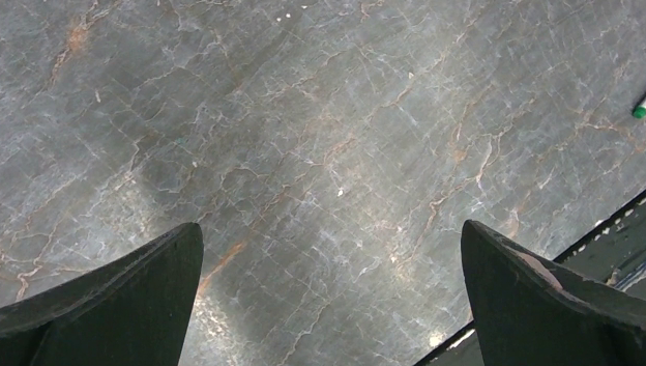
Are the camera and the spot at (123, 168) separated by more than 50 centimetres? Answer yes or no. No
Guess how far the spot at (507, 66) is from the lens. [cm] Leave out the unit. 37.1
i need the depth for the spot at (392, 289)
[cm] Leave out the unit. 35.9
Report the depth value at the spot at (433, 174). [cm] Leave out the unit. 36.0
